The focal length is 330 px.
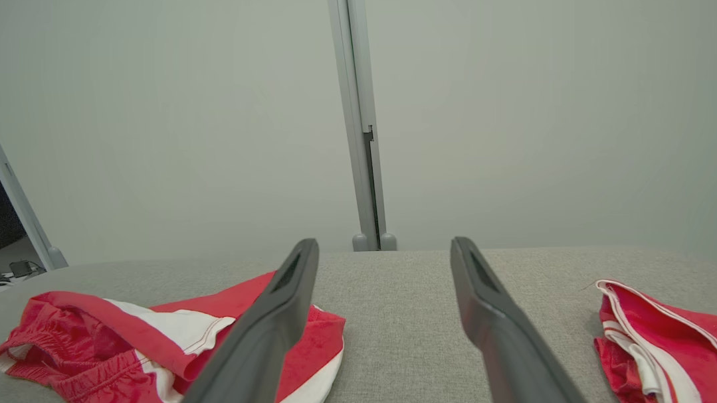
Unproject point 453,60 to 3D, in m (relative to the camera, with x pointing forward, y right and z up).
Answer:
(0.652, 0.188, 0.280)

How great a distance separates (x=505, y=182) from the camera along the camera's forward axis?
708 millimetres

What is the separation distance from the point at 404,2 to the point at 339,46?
0.497ft

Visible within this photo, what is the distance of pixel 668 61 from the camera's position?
0.57 metres

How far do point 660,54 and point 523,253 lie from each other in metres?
0.51

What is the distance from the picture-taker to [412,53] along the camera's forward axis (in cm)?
66.3

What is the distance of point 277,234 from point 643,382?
785 mm

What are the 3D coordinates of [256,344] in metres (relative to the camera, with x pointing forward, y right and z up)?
(0.069, -0.022, -0.030)

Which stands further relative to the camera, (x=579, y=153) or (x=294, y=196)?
(x=294, y=196)

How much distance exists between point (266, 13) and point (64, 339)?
25.65 inches

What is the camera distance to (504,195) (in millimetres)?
717

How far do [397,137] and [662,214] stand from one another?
0.61 m

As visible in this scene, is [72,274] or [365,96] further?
[365,96]

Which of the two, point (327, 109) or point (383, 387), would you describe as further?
point (327, 109)

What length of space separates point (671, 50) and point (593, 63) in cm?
14.0

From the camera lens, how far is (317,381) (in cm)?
23.2

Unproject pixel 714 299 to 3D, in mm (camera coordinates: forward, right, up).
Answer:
(285, 353, -96)

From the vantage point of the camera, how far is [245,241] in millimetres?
889

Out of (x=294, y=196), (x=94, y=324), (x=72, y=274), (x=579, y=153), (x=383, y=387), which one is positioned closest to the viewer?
(x=383, y=387)

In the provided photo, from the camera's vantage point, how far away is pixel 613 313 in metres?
0.24

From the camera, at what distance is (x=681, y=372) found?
17.9 cm

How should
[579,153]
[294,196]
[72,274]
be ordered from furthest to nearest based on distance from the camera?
[294,196] > [579,153] > [72,274]

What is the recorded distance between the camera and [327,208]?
0.81m
